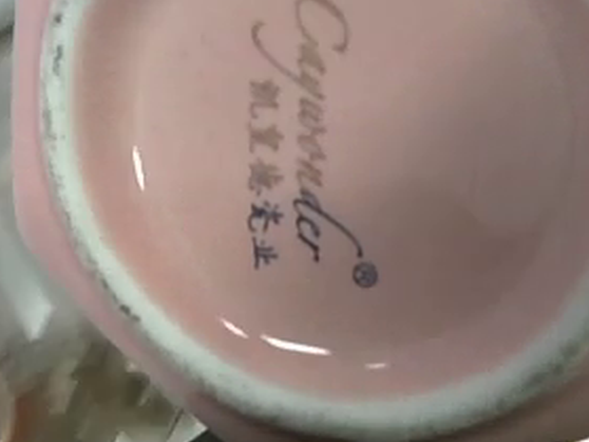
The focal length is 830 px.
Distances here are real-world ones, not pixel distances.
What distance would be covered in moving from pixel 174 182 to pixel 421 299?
2.6 cm

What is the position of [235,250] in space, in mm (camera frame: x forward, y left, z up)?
(82, 6, -3)

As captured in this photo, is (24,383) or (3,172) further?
(3,172)

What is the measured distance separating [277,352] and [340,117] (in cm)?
2.3

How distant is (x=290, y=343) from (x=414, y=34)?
31 millimetres

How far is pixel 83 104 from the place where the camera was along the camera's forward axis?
8.0 centimetres

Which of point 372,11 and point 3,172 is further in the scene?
point 3,172

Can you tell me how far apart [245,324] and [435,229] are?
2.1 centimetres

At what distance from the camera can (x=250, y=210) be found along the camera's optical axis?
8.1 cm

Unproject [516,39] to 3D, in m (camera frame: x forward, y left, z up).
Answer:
(0.071, -0.019, 0.016)

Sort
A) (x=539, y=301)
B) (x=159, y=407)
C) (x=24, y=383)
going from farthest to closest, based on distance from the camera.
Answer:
1. (x=159, y=407)
2. (x=24, y=383)
3. (x=539, y=301)

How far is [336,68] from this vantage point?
0.076 m

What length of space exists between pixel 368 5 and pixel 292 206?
1.9cm

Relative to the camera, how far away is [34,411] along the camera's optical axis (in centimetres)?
33.1

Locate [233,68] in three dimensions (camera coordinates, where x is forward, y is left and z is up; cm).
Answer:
(7.8, 0.5, 1.4)

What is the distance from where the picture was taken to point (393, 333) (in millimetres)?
79

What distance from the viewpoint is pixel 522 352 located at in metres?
0.073

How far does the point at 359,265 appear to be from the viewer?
0.257ft

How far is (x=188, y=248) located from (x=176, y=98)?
1.4 cm

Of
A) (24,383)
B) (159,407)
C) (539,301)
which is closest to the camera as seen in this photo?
(539,301)

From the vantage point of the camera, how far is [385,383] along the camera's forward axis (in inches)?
3.08

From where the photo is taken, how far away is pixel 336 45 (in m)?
0.075

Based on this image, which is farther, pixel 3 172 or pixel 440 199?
pixel 3 172
